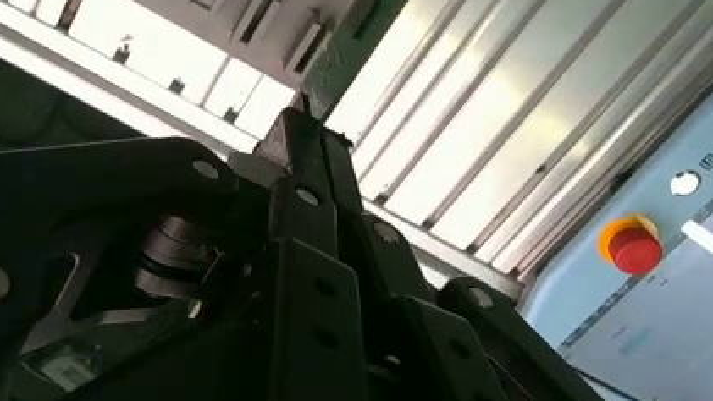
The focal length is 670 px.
The real width of the red button is roughly 3.1 centimetres.
The camera's distance to the red button comes out to 41.5 centimetres.
